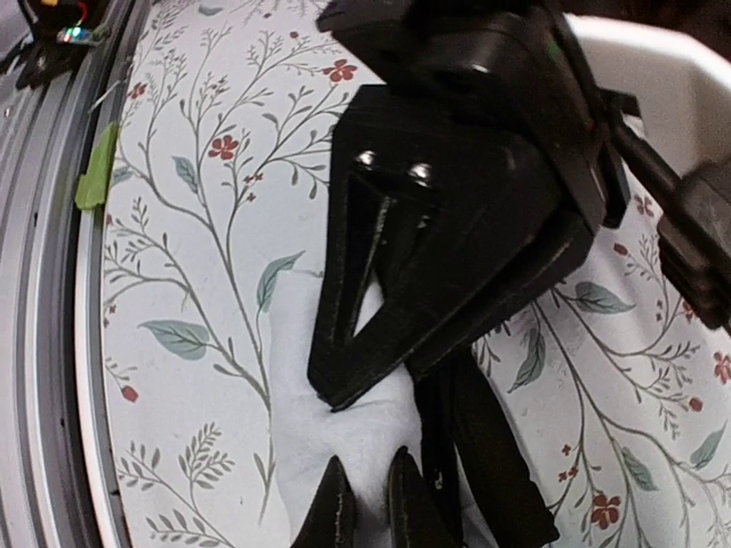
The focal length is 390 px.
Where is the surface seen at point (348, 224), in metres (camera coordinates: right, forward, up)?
(-0.005, 0.105, 0.013)

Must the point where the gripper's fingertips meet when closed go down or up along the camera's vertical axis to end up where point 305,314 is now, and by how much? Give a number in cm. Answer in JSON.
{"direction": "up", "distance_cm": 4.0}

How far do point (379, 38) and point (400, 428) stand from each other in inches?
3.48

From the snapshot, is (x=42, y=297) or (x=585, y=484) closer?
(x=585, y=484)

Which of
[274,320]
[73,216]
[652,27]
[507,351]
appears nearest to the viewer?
[652,27]

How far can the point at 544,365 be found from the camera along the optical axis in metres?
0.14

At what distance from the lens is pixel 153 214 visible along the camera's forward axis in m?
0.16

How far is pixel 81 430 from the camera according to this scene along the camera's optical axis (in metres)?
0.14

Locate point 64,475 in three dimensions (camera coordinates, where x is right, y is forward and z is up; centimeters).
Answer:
(-14.1, 12.6, -9.5)

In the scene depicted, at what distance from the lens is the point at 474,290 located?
3.26 inches

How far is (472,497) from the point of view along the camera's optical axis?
11.4 centimetres

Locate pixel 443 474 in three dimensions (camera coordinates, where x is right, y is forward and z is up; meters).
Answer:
(0.025, 0.114, -0.066)

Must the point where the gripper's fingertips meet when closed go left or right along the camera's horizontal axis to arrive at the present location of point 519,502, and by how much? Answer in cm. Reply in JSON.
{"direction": "right", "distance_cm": 5.0}

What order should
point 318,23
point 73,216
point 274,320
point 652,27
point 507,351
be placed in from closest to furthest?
point 652,27
point 318,23
point 274,320
point 507,351
point 73,216

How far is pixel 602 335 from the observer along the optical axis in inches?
5.53

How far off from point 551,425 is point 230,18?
11.95 inches

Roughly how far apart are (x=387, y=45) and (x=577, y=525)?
6.62 inches

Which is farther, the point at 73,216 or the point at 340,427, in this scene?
the point at 73,216

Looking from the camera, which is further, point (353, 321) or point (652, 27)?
point (353, 321)

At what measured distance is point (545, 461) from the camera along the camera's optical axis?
123 millimetres

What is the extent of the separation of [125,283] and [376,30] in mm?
146

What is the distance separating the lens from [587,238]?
90 mm

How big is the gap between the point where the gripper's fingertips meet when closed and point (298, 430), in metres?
0.02

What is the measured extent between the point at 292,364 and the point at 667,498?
165 mm

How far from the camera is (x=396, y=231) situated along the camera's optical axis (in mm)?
115

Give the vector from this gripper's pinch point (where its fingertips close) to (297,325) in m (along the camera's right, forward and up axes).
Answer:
(-0.022, 0.018, 0.037)

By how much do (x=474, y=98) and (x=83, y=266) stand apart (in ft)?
0.68
